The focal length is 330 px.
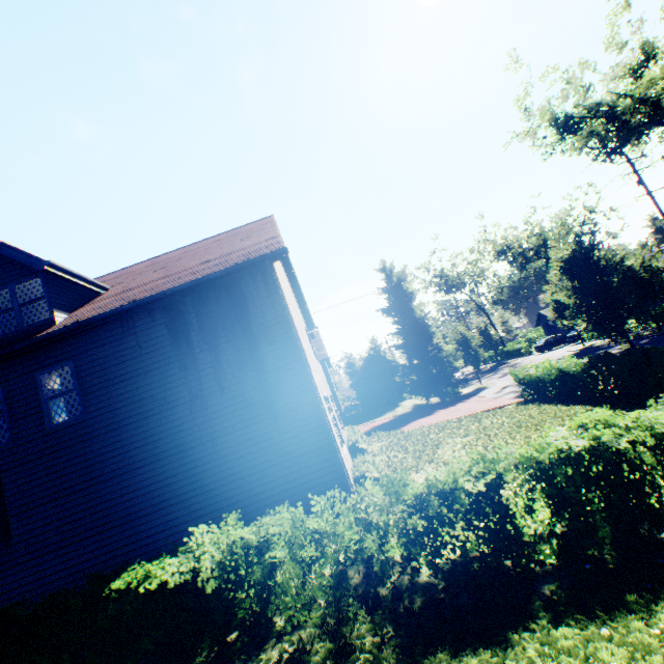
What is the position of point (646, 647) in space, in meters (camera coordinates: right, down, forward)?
(2.78, 2.79, 2.93)

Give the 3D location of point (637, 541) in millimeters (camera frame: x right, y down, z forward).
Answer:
(4127, 2824, 4484)

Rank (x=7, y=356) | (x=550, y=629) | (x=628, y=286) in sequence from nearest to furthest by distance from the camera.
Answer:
(x=550, y=629)
(x=7, y=356)
(x=628, y=286)

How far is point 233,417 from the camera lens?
880cm

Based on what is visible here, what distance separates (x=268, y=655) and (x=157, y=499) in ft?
18.7

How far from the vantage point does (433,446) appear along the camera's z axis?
11.9m

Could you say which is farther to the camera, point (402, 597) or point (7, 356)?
point (7, 356)

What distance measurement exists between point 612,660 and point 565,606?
2.51 ft

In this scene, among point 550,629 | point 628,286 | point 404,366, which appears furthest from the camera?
point 404,366

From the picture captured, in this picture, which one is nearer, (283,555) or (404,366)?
(283,555)

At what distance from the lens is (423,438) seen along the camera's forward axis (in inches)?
528

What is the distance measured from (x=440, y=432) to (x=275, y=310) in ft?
34.8

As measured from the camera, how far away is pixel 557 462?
15.0ft

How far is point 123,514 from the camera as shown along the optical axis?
8.45 metres

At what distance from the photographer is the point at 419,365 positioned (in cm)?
3050

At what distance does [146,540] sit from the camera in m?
8.31

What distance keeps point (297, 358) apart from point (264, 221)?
8237 mm

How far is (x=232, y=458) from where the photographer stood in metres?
8.62

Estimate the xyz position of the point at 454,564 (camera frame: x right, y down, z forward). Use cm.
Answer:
(165, 312, 445)

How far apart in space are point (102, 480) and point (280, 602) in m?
6.71

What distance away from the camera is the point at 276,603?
179 inches

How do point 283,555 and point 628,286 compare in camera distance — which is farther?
point 628,286

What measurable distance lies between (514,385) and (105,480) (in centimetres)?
2628
